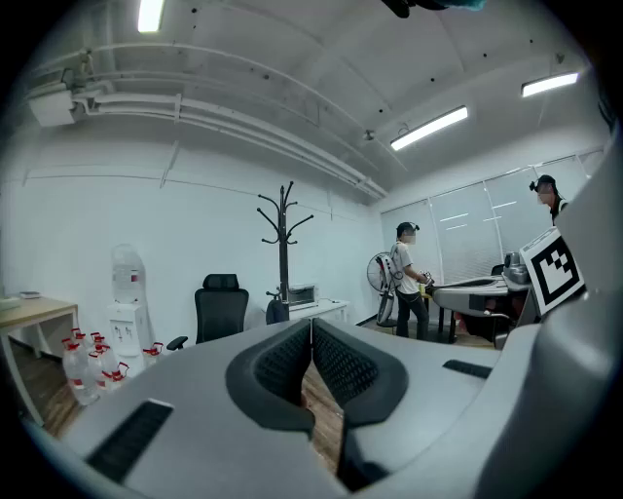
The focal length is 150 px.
the point at <201, 180> vs the coat stand nearer camera - The coat stand
line length the point at <289, 147> to the point at <273, 298> - 2.06 m
nearer item, the point at <420, 262> vs the point at <246, 213> - The point at <246, 213>
